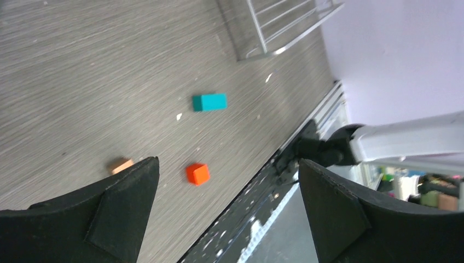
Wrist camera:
Work out how far left or right the orange block at (197, 171) is from the claw. Tell me briefly.
Answer:
5.0 cm left or so.
Are my fingertips within 40 cm of the teal block at (208, 102)? Return a boolean.
Answer:
True
What distance along the pointing axis separates the jaws from the orange block at (197, 171)? Tell me briefly.
Answer:
10.4 cm or so.
